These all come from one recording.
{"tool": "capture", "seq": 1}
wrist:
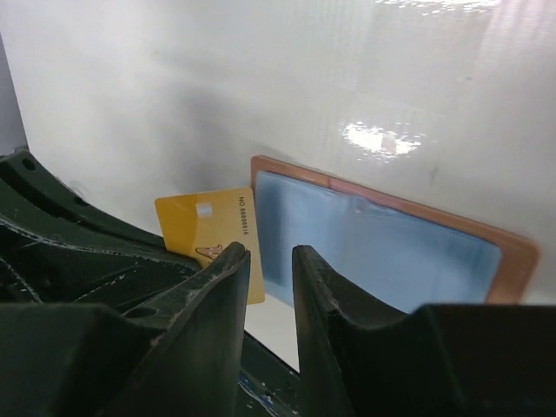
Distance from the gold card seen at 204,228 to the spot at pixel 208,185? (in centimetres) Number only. 7.5
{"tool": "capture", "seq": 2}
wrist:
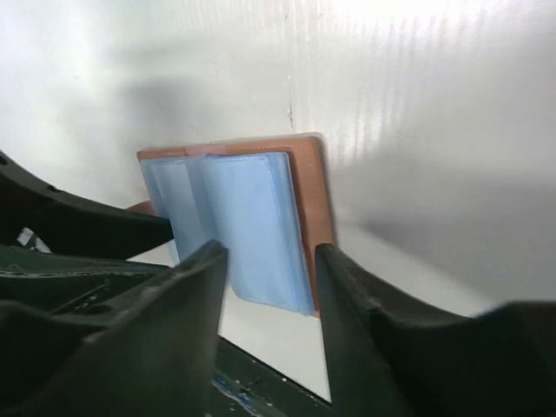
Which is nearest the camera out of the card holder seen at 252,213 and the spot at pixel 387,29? spot at pixel 387,29
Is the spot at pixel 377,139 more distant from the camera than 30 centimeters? no
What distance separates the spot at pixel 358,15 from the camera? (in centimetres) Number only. 13.2
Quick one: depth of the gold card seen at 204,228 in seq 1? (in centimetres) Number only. 19.7
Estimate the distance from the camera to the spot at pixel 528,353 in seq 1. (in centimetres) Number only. 3.0
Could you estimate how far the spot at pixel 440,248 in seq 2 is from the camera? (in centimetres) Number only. 14.5
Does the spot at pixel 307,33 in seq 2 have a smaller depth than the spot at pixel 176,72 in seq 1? yes
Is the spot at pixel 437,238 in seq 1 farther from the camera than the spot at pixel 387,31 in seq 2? yes
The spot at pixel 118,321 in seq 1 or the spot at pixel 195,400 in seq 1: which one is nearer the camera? spot at pixel 118,321 in seq 1
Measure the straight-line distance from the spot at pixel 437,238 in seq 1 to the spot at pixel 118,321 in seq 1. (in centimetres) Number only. 15.6
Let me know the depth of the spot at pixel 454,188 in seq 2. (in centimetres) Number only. 13.3
